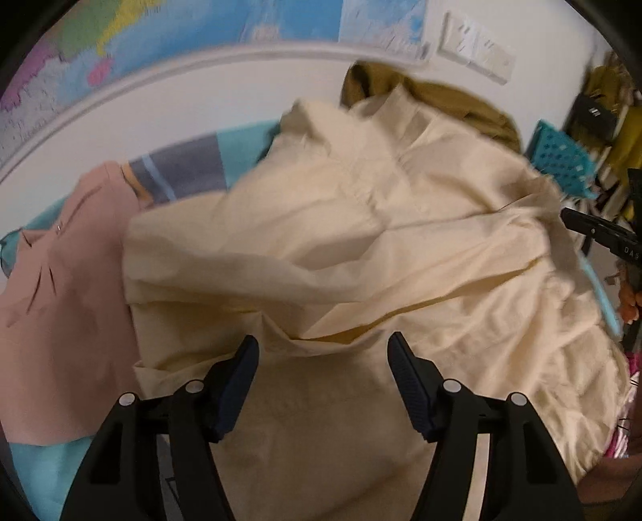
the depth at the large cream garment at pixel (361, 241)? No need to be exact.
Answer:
0.19m
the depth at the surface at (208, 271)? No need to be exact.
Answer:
0.12m
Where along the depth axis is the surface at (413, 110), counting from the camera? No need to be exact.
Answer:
0.21m
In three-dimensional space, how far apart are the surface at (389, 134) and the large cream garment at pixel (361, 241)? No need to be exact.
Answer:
0.14m
